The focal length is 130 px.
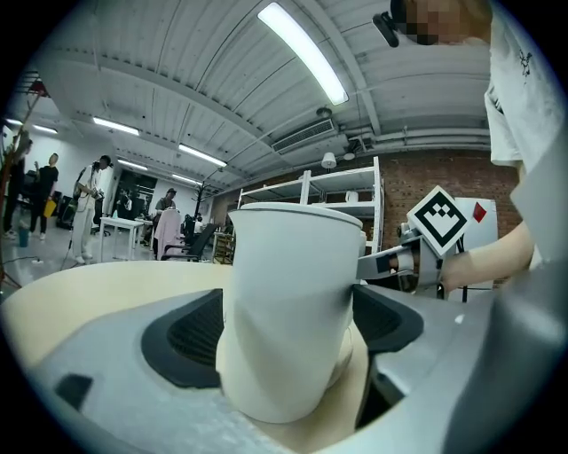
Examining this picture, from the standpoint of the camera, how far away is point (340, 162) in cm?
239.8

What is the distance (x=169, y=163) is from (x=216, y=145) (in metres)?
2.550

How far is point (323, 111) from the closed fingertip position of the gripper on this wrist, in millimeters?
1945

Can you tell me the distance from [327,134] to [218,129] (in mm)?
2192

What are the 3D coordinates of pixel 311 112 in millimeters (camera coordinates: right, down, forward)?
(373, -1814, 1742)

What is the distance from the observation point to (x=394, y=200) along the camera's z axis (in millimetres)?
1676

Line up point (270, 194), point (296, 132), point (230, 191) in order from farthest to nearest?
point (230, 191)
point (270, 194)
point (296, 132)

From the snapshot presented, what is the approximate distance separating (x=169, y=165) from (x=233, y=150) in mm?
3051

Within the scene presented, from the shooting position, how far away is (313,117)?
1847mm

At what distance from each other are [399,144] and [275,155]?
2635 mm

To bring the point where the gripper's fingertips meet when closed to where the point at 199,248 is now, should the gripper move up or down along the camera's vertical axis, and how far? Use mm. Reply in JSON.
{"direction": "down", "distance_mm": 176}

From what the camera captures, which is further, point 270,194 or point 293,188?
point 270,194

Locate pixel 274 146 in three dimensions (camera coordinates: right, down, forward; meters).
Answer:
(-0.256, -1.580, 2.440)

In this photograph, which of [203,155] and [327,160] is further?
[203,155]

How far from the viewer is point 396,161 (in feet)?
5.522

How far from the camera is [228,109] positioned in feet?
5.794

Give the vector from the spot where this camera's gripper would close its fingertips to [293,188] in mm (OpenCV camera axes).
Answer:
(98, -746, 2311)

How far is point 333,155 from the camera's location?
5.879 feet

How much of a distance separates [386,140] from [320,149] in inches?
43.77

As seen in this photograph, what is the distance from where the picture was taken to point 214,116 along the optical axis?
75.68 inches

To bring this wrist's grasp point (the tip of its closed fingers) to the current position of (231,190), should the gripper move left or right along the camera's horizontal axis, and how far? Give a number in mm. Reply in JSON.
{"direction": "left", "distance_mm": 2149}

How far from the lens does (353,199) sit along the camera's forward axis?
1.731 meters

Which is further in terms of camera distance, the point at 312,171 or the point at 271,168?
the point at 271,168

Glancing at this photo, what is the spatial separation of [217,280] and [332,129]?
89.79 inches

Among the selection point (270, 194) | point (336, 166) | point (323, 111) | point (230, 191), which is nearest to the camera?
point (323, 111)

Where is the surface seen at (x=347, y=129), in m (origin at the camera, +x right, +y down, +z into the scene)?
(0.979, -1.575, 1.814)

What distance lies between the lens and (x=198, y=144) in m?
2.803
